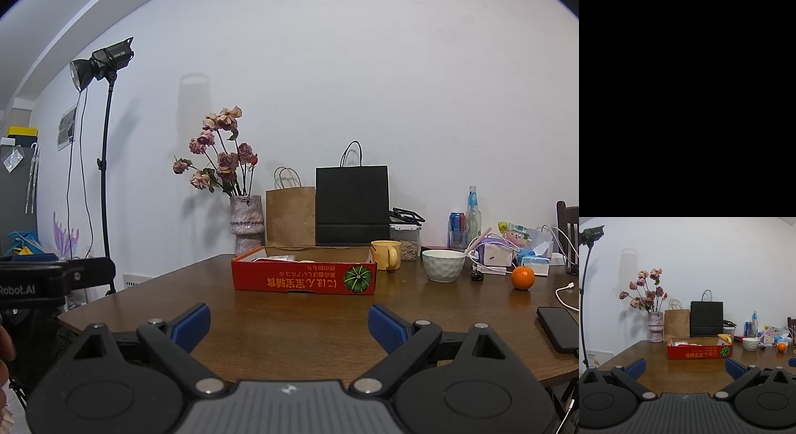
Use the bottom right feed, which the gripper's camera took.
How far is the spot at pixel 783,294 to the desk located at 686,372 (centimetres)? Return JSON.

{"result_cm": 131.7}

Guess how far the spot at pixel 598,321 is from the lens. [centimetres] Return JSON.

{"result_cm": 106.0}

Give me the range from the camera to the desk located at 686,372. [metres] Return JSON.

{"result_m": 0.454}

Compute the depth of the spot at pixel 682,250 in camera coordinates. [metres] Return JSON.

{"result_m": 1.016}

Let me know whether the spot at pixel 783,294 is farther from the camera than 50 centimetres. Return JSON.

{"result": true}

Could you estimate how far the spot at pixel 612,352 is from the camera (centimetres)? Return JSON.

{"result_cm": 108.7}

